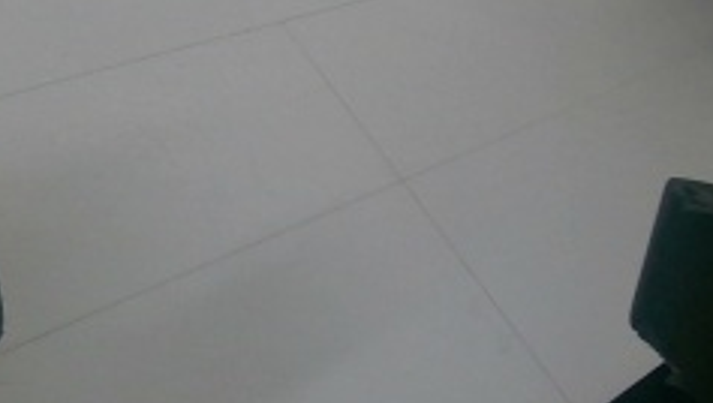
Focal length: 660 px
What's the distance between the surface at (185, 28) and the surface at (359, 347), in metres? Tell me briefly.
The distance separating the surface at (185, 28) and the surface at (359, 347) is roughly 0.153 metres.
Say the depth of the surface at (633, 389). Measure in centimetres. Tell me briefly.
From where the picture was taken, the surface at (633, 389) is about 24.2 centimetres away.
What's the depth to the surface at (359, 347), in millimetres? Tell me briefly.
The surface at (359, 347) lies at roughly 217 millimetres from the camera.
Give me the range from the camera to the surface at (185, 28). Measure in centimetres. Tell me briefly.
The camera is separated from the surface at (185, 28) by 27.4 centimetres.
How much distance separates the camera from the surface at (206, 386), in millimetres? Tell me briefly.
The depth of the surface at (206, 386) is 192 millimetres.
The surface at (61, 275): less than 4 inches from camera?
no
